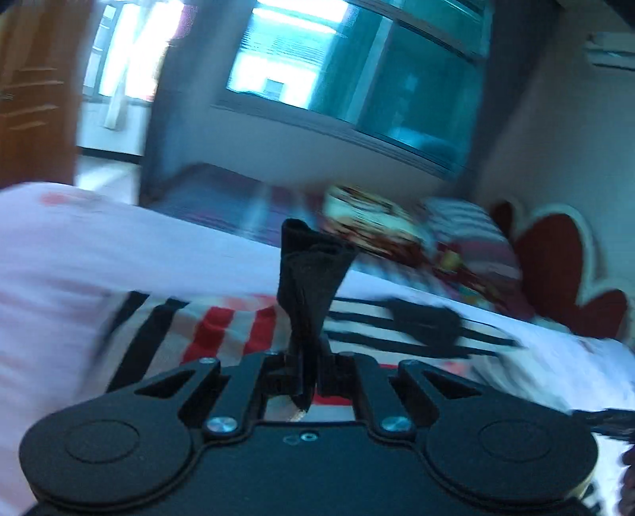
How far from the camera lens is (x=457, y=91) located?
1567 mm

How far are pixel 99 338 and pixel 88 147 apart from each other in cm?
359.9

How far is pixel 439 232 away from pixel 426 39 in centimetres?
130.8

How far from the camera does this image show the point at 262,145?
1.577 metres

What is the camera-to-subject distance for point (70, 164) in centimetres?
156.7

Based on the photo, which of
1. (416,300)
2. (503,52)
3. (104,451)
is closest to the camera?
(104,451)

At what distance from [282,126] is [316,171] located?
1.083 feet

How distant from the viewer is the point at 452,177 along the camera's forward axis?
170.3cm

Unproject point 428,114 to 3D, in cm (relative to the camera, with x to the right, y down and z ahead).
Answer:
(78.1, -103.3, 166.4)

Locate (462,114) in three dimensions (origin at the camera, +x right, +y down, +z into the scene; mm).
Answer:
(1026, -1046, 1614)

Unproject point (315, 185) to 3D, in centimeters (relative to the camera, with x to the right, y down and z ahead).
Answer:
(2.4, -49.2, 170.5)

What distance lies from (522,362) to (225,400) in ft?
1.548

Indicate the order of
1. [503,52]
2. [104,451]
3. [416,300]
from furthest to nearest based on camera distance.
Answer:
[503,52]
[416,300]
[104,451]

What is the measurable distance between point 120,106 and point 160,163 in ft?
6.661

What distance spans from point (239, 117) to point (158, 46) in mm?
2216

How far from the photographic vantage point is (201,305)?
0.904 feet

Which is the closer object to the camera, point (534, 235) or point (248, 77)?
point (534, 235)

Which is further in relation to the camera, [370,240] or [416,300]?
[370,240]

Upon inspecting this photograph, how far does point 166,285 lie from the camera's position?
29.2 centimetres

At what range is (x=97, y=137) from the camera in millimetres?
2482

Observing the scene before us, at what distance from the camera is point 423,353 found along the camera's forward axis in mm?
335

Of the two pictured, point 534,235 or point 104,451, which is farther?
point 534,235

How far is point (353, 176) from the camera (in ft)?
5.559
